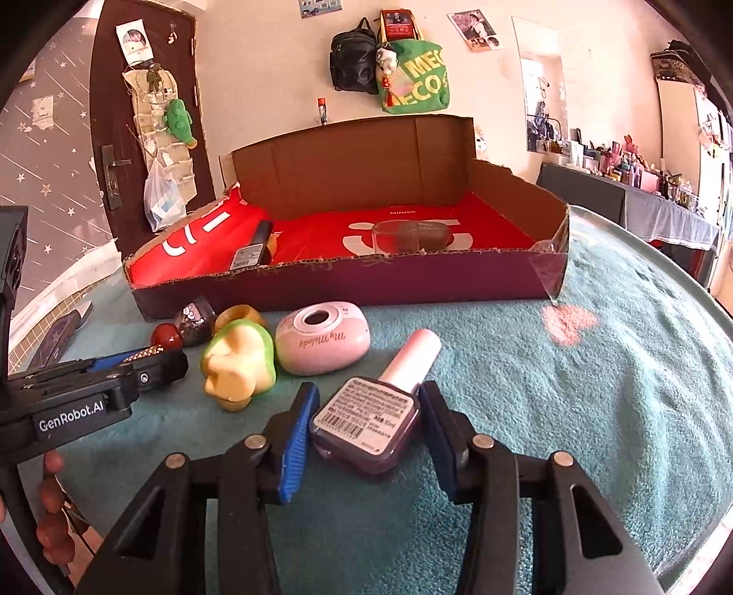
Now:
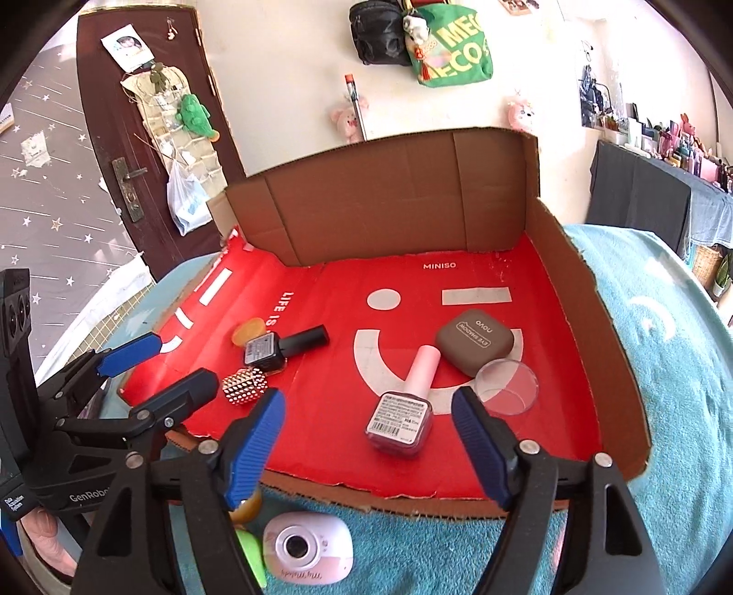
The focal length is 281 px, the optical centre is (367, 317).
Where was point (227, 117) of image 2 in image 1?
[204, 129]
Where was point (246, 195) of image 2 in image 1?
[249, 157]
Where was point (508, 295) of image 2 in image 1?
[457, 222]
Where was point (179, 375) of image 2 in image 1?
[183, 272]
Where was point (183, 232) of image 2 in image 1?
[155, 228]
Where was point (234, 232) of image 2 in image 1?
[236, 185]
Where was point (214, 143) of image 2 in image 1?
[191, 150]
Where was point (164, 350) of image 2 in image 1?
[170, 253]
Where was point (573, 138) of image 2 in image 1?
[518, 160]
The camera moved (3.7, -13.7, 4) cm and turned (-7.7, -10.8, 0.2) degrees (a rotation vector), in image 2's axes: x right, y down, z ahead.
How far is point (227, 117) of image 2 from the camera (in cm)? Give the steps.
Same point in image 1: (204, 129)
Lens distortion: too large to triangulate
Estimated depth ~ 105.4 cm
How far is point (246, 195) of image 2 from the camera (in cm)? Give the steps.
Same point in image 1: (249, 157)
Lens distortion: too large to triangulate
Estimated depth ~ 30.1 cm
